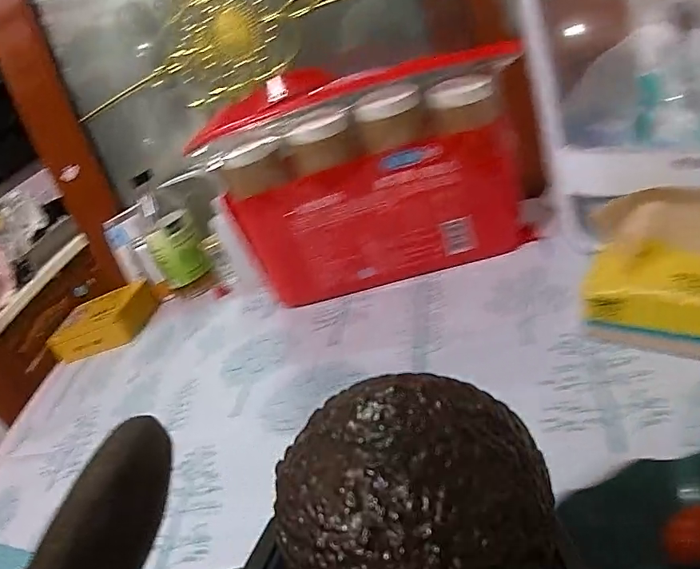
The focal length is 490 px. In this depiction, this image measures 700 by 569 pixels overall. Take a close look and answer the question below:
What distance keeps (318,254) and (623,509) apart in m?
0.369

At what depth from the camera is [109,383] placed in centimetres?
57.0

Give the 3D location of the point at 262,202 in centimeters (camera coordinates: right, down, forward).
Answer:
(-8.4, -8.1, 46.4)

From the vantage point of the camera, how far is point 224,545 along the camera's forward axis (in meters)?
0.296

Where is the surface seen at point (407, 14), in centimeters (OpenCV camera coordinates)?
(6.1, -35.9, 56.9)

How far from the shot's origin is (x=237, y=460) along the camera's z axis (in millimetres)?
365

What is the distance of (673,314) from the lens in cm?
28.7

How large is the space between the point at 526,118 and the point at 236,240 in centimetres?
37.6

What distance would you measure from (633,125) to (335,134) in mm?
273

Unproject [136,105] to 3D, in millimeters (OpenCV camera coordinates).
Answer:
(-333, -292, 678)

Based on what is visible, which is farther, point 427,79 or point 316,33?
point 316,33

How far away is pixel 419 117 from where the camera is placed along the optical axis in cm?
42.9

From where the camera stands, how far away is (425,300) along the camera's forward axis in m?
0.467

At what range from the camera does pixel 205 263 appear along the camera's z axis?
26.80 inches

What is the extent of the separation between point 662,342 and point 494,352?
13.3 centimetres

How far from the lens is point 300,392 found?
1.347 feet

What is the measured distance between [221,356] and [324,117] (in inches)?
10.54

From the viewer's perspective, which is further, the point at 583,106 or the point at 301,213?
the point at 301,213

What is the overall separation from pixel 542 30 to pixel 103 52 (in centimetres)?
62.5

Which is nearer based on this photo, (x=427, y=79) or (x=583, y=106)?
(x=583, y=106)

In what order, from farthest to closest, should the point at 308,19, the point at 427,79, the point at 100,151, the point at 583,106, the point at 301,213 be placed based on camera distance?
the point at 100,151 > the point at 308,19 > the point at 301,213 > the point at 427,79 > the point at 583,106

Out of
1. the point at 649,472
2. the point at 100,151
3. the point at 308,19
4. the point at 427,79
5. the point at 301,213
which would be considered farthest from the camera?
the point at 100,151

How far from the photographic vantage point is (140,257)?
69.9 centimetres
